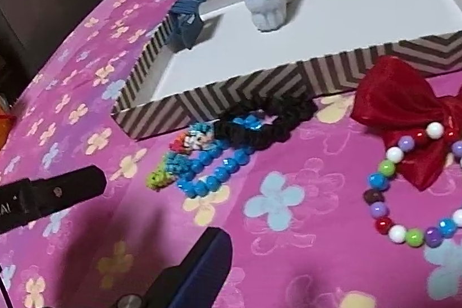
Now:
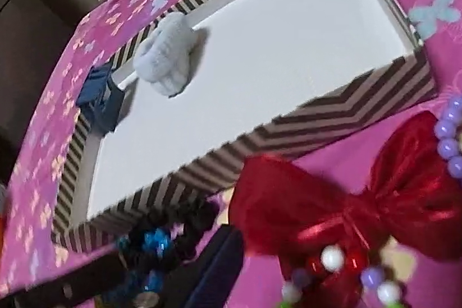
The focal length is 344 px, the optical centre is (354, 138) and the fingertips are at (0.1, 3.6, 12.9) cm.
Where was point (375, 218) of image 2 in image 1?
out of view
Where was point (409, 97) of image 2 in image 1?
out of view
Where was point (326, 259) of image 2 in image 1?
[431, 129]
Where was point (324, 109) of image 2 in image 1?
[433, 45]
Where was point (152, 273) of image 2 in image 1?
[241, 148]
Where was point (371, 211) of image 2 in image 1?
out of view
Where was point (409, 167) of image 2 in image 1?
out of view
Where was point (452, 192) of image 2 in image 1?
out of view
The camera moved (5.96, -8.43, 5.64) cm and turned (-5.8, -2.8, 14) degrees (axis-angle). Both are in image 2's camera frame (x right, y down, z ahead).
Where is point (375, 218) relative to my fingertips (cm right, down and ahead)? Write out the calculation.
Match in image 1: out of view, so can't triangulate
Estimated depth: about 13.4 cm
Right of the camera = (x - centre x) * depth / focal length = (375 - 354) * 13.4 / 344 = 0.8 cm
Down from the camera = (y - centre y) * depth / focal length = (218 - 138) * 13.4 / 344 = 3.1 cm
Offset = (right, down, depth) - fingertips = (0.8, 3.1, 13.4) - (0.1, 3.6, 12.9) = (0.7, -0.5, 0.5) cm
Between the fingers? maybe
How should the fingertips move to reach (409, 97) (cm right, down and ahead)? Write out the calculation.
Match in image 1: out of view, so can't triangulate
Estimated depth: about 16.8 cm
Right of the camera = (x - centre x) * depth / focal length = (409 - 354) * 16.8 / 344 = 2.7 cm
Down from the camera = (y - centre y) * depth / focal length = (97 - 138) * 16.8 / 344 = -2.0 cm
Offset = (right, down, depth) - fingertips = (2.7, -2.0, 16.8) - (0.1, 3.6, 12.9) = (2.6, -5.6, 3.9) cm
Between the fingers? no
